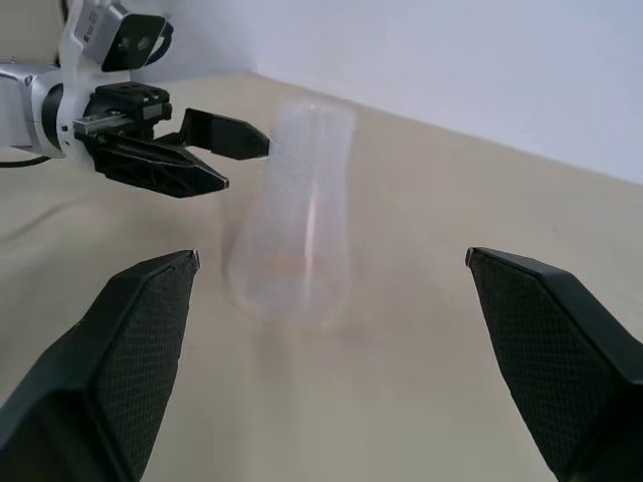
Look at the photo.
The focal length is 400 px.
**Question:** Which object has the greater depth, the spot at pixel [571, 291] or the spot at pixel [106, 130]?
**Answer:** The spot at pixel [106, 130]

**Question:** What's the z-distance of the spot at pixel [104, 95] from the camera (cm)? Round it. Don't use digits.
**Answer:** Twenty-three centimetres

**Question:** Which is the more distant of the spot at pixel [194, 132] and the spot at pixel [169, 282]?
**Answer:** The spot at pixel [194, 132]

